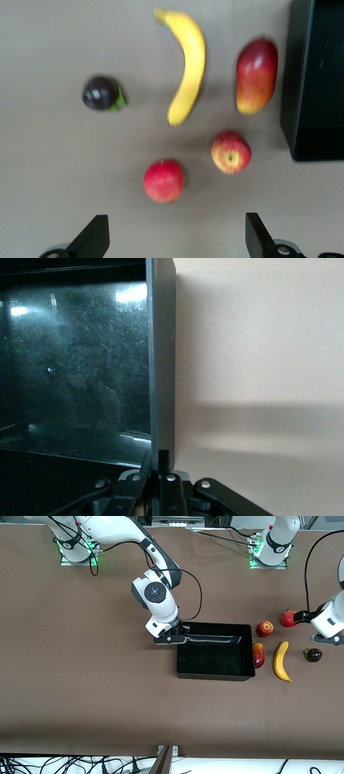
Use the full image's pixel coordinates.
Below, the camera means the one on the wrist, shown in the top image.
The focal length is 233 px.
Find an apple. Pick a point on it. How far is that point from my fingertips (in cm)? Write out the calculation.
Where the fingertips would meet: pixel (178, 218), depth ≈ 16.4 cm
Apple: pixel (230, 153), depth ≈ 39.0 cm
Forward = object depth − fingertip depth = 39.0 − 16.4 = 22.6 cm
Right of the fingertips ≈ 7.3 cm
Down from the fingertips ≈ -2.6 cm
Total distance = √(forward² + right² + down²) = √(22.6² + 7.3² + (-2.6)²) = 23.9 cm
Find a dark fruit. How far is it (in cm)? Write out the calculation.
Pixel: (100, 93)
Edge pixels: (82, 93), (122, 93)
Span in the image = 122 − 82 = 40 px
Physical span ≈ 6.7 cm
Depth = focal length × physical span ÷ span in the image = 233 × 6.7 ÷ 40 = 39.0 cm
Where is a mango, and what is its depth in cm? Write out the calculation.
Pixel: (256, 76)
Edge pixels: (257, 38), (257, 111)
Span in the image = 111 − 38 = 73 px
Physical span ≈ 11.2 cm
Depth = focal length × physical span ÷ span in the image = 233 × 11.2 ÷ 73 = 35.7 cm
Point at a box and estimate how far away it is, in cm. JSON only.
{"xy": [300, 80], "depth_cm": 30.0}
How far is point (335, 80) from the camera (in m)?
0.392
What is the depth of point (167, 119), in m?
0.439
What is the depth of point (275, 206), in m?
0.497
